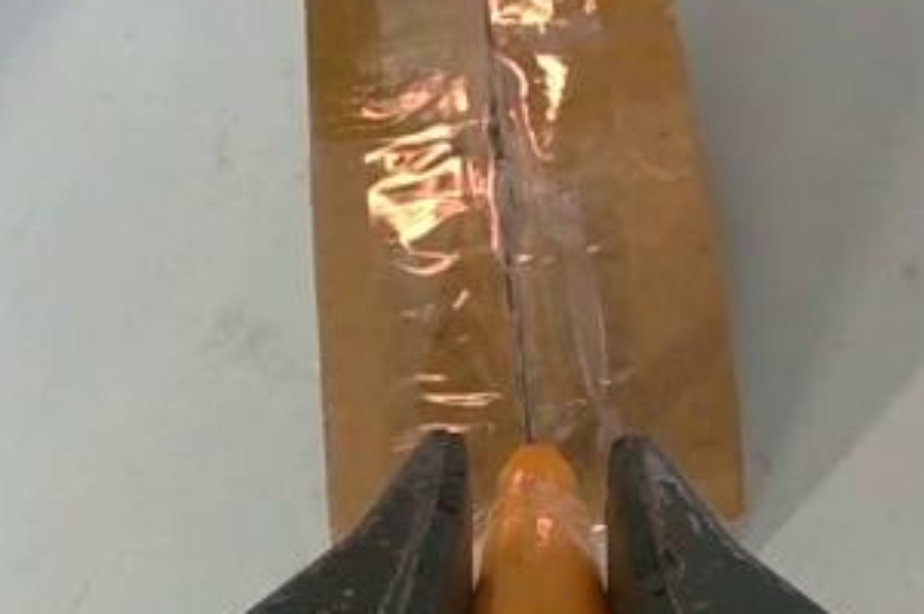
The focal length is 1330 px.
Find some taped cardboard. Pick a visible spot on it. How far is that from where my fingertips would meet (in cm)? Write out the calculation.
Where the fingertips would meet: at (542, 465), depth: about 14.9 cm
Taped cardboard: at (514, 219), depth: about 25.6 cm
Ahead = object depth - fingertip depth = 25.6 - 14.9 = 10.7 cm
Right of the fingertips: about -0.6 cm
Down from the fingertips: about -3.5 cm
Total distance = sqrt(ahead^2 + right^2 + down^2) = sqrt(10.7^2 + (-0.6)^2 + (-3.5)^2) = 11.3 cm
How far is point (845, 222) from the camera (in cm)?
43.0
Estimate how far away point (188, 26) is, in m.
0.477
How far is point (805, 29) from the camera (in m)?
0.452
